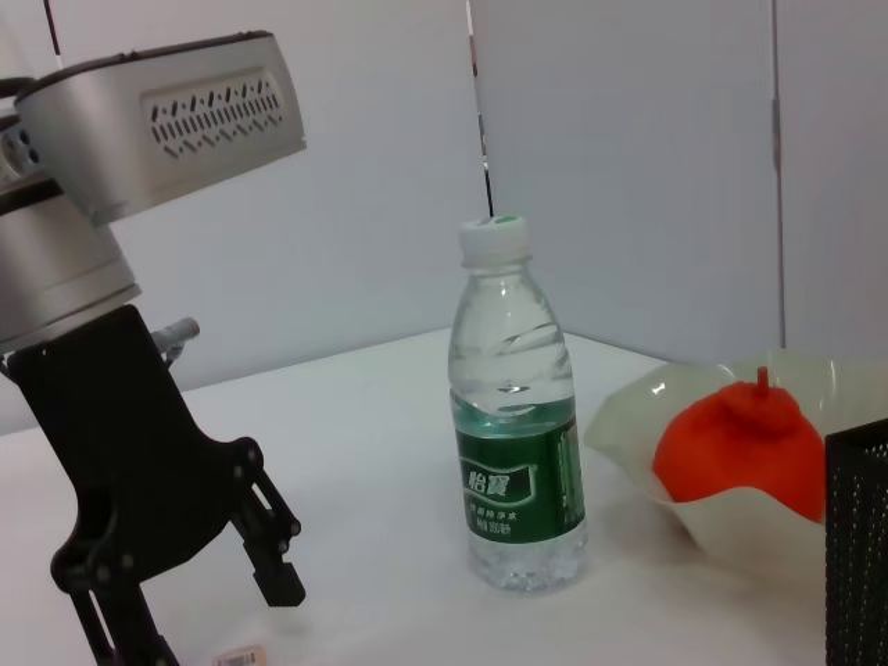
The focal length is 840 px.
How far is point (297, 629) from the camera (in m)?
0.406
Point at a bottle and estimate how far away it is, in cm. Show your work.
Location: (516, 432)
Edges: (495, 218), (530, 591)
Size in the image = sqrt((530 - 495)**2 + (591 - 218)**2) = 375 px
Real size ~ 18.2 cm
Distance from the camera = focal length * real size / size in the image = 840 * 18.2 / 375 = 40.8 cm
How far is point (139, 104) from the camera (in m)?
0.258
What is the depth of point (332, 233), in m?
0.879
